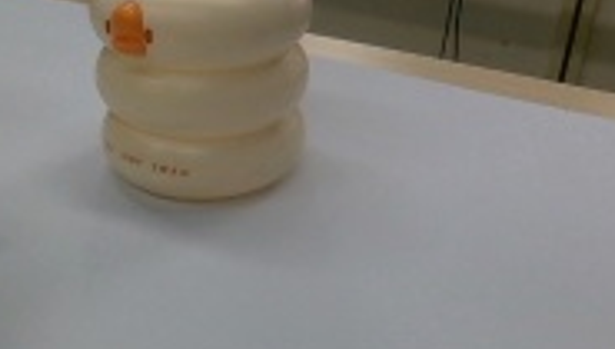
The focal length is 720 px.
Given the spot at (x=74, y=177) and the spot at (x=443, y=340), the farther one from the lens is the spot at (x=74, y=177).
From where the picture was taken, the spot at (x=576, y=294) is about 11.6 inches away.
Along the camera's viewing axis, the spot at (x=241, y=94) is 12.5 inches out.
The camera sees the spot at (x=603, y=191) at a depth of 14.6 inches.
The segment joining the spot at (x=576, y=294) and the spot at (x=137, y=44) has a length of 8.1 inches.
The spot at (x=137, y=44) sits 11.8 inches from the camera.
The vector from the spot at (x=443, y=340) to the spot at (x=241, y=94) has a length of 5.3 inches.
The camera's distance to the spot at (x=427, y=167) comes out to 15.1 inches.
